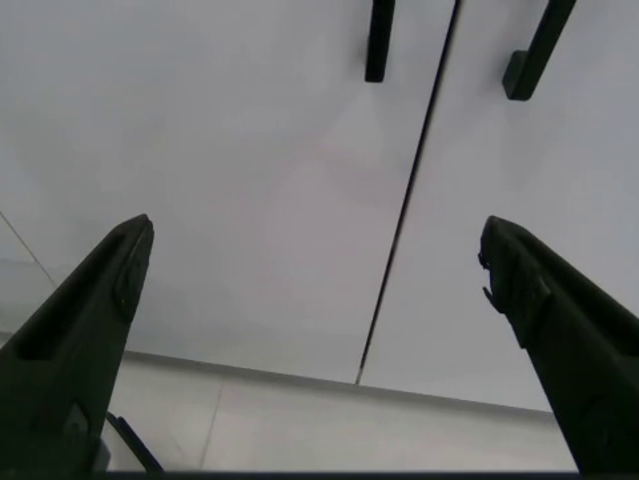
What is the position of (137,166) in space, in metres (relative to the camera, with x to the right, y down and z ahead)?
(-0.155, -0.063, 0.361)

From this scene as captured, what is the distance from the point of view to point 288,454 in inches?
26.06

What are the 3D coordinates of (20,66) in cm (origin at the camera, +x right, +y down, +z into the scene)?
(-21.6, -12.6, 29.9)

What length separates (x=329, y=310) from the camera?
494 mm

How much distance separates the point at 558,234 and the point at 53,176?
0.442 meters

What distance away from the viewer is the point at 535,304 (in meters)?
0.099

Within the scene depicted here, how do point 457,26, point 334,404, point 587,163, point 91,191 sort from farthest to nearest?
1. point 334,404
2. point 91,191
3. point 587,163
4. point 457,26

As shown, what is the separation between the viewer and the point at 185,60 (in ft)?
0.927

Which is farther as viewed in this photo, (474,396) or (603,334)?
(474,396)

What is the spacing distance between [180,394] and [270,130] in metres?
0.544

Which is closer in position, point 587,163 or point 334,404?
point 587,163

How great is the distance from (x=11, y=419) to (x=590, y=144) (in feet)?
1.121

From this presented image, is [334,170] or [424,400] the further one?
[424,400]

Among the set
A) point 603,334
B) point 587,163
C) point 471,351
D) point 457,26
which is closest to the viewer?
point 603,334

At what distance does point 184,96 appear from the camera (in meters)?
0.304

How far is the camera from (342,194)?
14.06 inches

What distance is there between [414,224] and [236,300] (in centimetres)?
23.5

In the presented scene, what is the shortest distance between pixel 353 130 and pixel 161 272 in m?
0.287

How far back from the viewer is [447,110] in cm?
29.1

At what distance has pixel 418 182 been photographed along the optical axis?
0.339 metres

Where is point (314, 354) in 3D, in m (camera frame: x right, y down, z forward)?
(-0.007, 0.151, 0.579)

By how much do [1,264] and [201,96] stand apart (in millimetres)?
407

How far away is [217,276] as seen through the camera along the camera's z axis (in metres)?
0.471
